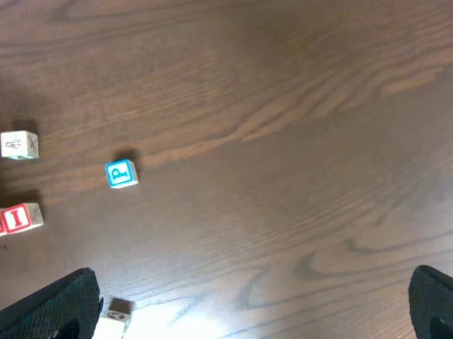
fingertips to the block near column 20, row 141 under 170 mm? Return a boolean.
False
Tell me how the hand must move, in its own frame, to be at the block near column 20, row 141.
Left by 286 mm; down by 53 mm; forward by 298 mm
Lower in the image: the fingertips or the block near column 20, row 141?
The fingertips
